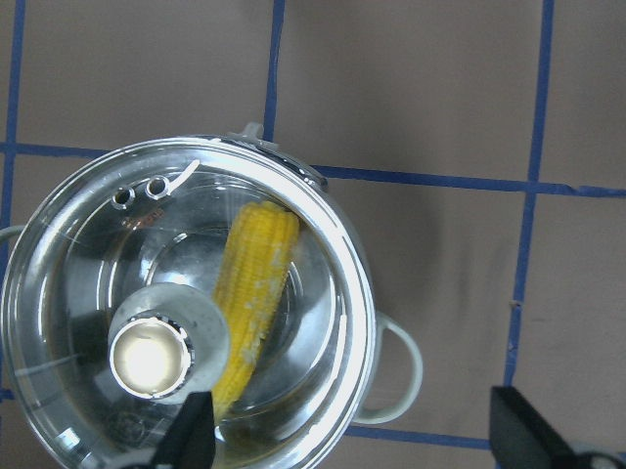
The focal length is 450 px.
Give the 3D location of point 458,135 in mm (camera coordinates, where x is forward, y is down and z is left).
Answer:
(407, -87, -126)

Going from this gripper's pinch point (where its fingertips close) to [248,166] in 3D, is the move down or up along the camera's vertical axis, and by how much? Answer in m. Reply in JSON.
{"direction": "up", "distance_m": 0.102}

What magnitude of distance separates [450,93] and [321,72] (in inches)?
4.64

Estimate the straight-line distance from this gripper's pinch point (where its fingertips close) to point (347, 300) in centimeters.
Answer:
13.4

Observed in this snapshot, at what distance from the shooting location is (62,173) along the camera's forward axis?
16.80 inches

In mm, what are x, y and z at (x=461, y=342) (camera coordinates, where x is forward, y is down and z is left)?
(414, 102, -130)

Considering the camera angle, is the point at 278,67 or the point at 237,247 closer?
the point at 237,247

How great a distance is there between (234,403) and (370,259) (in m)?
0.17

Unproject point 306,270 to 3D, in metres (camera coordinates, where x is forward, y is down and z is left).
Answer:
(0.366, 0.031, 0.010)

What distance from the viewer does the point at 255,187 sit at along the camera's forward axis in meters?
0.31

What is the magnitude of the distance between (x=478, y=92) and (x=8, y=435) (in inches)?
21.80

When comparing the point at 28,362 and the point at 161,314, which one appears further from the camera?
the point at 28,362

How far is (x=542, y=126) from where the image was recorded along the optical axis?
15.88 inches

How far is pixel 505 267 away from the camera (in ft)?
1.34

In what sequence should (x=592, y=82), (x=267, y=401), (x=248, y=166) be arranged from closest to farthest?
(x=248, y=166)
(x=267, y=401)
(x=592, y=82)

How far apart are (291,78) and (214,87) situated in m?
0.07

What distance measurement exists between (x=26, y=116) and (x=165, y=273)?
210 mm

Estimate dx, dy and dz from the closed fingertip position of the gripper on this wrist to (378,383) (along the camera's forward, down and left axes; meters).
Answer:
(0.260, 0.081, -0.044)

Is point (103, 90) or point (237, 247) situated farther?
point (103, 90)

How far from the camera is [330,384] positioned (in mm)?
306

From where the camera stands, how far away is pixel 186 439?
0.12 metres

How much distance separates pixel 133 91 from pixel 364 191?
23.4 cm

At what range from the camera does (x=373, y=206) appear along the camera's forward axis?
0.41 meters

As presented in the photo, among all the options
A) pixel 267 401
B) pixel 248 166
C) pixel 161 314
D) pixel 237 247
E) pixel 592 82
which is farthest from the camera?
pixel 592 82

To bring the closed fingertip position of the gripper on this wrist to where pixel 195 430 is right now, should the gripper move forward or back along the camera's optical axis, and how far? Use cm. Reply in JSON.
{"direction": "back", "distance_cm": 3.6}

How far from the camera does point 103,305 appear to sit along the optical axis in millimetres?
351

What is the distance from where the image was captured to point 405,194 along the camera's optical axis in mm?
412
